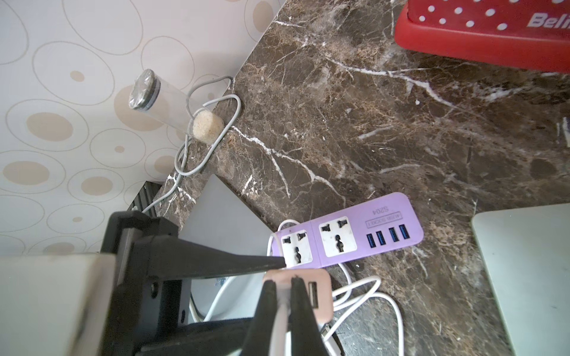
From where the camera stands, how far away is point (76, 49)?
35.4 cm

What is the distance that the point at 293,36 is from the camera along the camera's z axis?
392mm

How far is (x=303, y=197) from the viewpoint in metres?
0.294

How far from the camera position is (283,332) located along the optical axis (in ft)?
0.228

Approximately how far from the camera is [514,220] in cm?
16.8

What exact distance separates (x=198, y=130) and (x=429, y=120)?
390 millimetres

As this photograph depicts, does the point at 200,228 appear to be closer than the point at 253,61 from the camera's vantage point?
Yes

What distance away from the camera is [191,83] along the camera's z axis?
0.490m

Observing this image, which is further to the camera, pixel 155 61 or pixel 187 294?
pixel 155 61

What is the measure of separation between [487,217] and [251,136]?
33.5 centimetres

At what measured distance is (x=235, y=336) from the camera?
4.21 inches

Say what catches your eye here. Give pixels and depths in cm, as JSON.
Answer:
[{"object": "purple strip", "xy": [385, 215], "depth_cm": 20.0}]

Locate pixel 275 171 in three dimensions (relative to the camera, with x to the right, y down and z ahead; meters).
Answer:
(-0.015, -0.008, 0.333)

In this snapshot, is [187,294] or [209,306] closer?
[187,294]

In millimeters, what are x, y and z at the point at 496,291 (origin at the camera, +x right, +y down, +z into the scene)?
(175, 88, 164)

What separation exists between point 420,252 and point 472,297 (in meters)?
0.048

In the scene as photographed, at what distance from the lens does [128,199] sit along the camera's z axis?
57.0cm

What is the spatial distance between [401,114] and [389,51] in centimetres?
9.6
